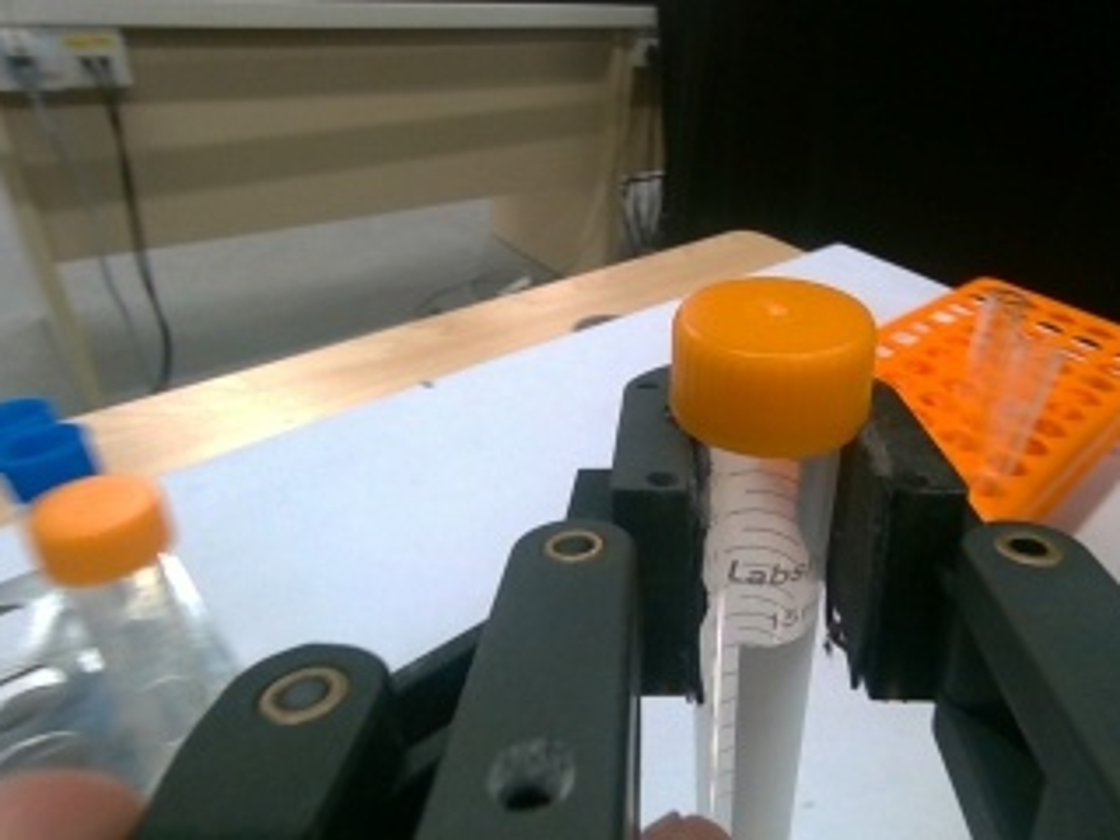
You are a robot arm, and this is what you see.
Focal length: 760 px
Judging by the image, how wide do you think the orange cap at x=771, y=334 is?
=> The real width of the orange cap at x=771, y=334 is roughly 22 mm.
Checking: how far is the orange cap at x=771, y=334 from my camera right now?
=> In camera coordinates, the orange cap at x=771, y=334 has a depth of 84 mm.
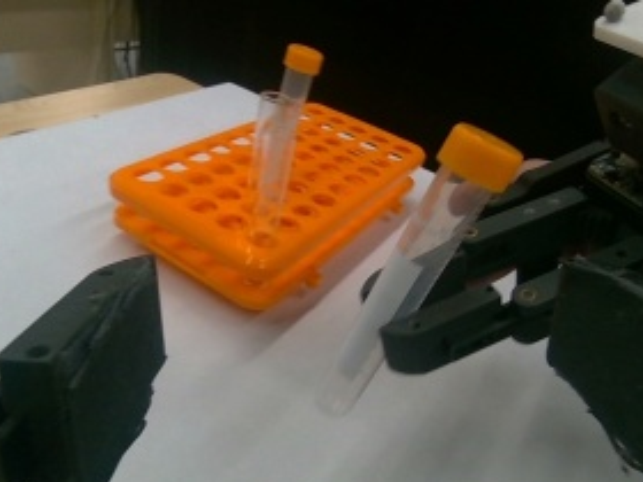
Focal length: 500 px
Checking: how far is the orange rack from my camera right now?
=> In camera coordinates, the orange rack has a depth of 307 mm.
